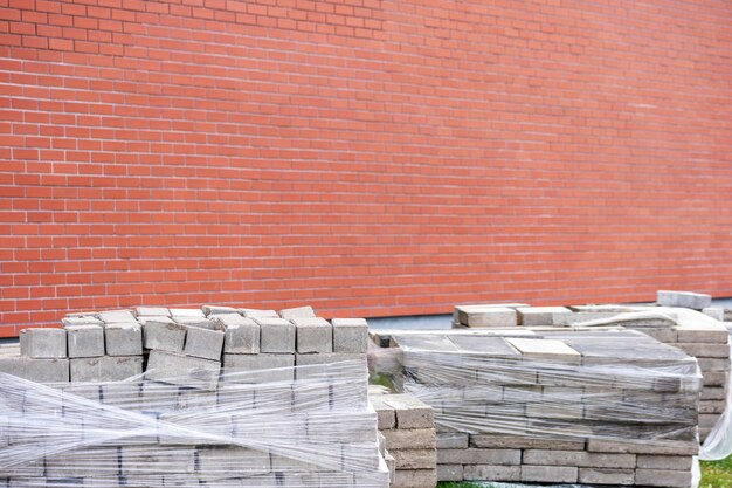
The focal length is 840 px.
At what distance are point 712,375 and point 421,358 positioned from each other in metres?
3.04

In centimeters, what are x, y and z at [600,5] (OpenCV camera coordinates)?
(306, -311, 1099)

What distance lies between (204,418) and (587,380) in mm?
3070

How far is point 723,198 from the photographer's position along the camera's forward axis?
12516 millimetres

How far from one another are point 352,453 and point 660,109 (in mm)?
8498

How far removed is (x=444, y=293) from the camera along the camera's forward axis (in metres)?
9.97

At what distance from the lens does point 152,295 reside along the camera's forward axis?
26.9ft

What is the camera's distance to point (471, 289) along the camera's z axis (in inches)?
400

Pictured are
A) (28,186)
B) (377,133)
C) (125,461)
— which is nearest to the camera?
(125,461)

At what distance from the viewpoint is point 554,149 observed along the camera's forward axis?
35.1 ft

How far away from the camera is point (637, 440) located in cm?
645

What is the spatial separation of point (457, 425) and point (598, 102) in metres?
6.20

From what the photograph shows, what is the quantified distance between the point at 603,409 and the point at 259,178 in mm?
4162

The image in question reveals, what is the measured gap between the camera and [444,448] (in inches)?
249

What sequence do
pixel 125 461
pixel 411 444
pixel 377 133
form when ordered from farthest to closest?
1. pixel 377 133
2. pixel 411 444
3. pixel 125 461

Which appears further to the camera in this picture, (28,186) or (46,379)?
(28,186)

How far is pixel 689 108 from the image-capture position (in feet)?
39.4

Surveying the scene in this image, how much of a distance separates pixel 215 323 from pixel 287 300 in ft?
12.7

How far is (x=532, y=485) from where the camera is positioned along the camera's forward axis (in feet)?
21.0

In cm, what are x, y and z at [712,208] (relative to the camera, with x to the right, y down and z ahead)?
(510, -52, 1238)

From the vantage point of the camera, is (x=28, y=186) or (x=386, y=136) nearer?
(x=28, y=186)

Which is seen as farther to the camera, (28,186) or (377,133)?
(377,133)

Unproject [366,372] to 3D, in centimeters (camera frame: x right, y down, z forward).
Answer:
(0, 77, 507)
